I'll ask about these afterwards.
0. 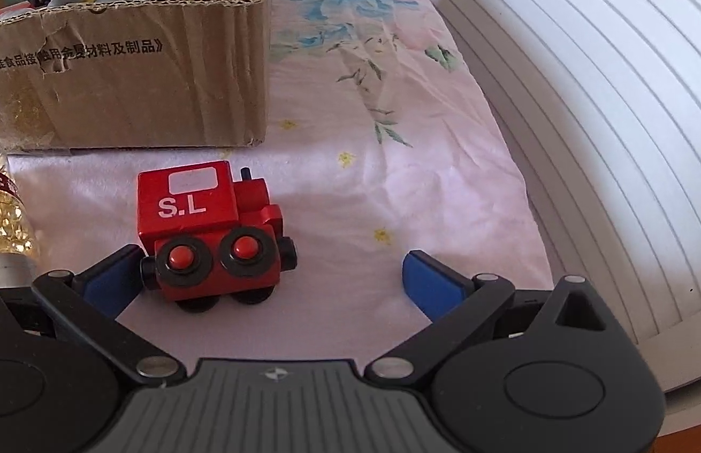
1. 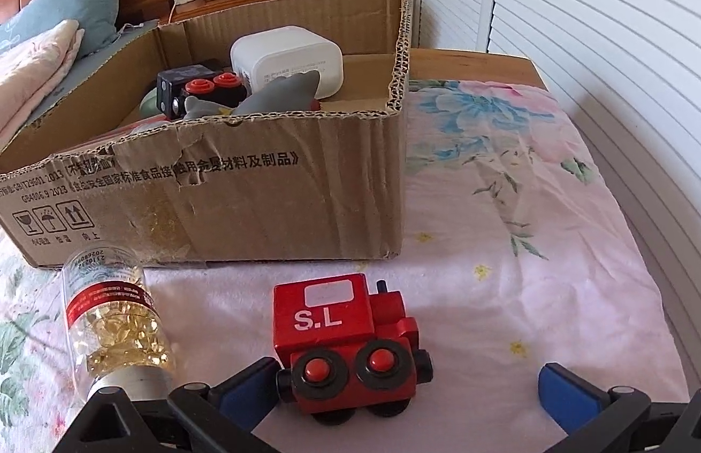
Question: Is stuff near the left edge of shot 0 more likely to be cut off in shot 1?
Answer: no

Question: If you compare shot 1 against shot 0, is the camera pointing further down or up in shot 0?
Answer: down

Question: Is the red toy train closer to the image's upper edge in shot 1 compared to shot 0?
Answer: no

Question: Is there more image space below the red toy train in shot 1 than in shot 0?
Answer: no

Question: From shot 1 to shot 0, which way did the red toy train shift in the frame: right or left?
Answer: left

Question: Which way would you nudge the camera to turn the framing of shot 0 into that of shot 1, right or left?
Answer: left

